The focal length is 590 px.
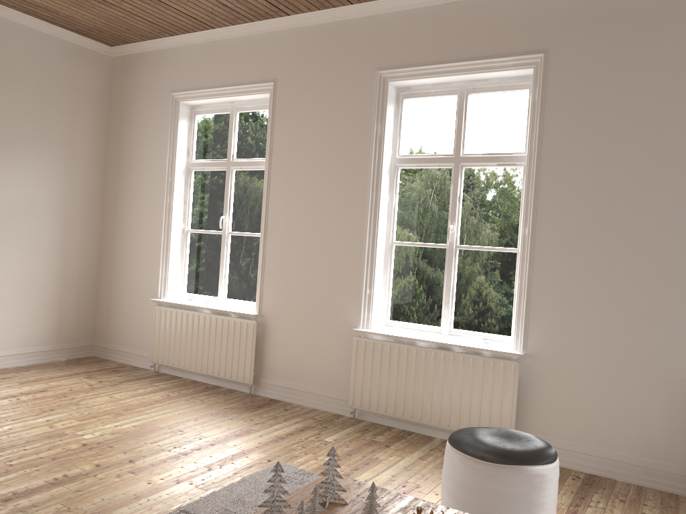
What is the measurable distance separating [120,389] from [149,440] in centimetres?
130

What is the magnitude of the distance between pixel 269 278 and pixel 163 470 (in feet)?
6.57

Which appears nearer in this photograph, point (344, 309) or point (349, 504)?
point (349, 504)

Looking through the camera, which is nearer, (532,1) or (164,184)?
(532,1)

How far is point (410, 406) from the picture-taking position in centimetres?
414

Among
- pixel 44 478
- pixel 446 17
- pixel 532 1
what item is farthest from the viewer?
pixel 446 17

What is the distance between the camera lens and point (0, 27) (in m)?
5.03

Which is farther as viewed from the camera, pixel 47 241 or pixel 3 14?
pixel 47 241

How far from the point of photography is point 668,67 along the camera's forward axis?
136 inches

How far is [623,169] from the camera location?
3.56 metres

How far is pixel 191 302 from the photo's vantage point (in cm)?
542

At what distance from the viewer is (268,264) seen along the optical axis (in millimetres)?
4906

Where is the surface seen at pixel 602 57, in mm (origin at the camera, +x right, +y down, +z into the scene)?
(1586, -1218, 3631)

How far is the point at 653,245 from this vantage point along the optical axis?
11.4 feet

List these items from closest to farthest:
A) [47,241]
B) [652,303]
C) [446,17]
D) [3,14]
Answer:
[652,303] < [446,17] < [3,14] < [47,241]

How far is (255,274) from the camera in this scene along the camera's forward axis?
524 centimetres

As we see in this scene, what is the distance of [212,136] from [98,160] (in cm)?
129

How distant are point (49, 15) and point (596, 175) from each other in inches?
182

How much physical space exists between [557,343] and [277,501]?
2.31m

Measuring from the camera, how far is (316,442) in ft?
12.6

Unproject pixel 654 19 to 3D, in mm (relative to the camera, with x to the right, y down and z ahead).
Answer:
(1828, -1395, 3490)

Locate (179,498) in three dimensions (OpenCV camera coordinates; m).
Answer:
(-0.79, 1.16, 2.86)

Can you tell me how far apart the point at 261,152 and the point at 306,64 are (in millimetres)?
891
